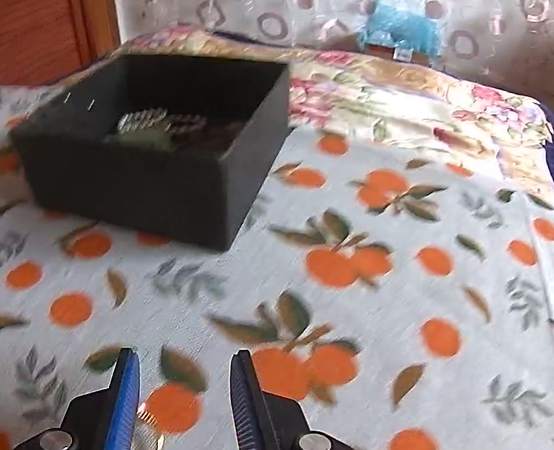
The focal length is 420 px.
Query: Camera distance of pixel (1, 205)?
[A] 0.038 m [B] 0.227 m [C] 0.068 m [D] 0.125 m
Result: [B]
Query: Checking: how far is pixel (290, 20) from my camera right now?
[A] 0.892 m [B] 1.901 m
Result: [B]
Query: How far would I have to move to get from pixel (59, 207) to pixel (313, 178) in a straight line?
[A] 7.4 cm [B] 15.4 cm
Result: [B]
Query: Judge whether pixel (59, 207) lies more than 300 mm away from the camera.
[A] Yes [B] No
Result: [B]
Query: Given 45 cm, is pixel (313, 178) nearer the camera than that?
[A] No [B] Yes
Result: [B]
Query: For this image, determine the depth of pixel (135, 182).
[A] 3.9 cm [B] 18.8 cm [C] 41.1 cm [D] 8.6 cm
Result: [B]
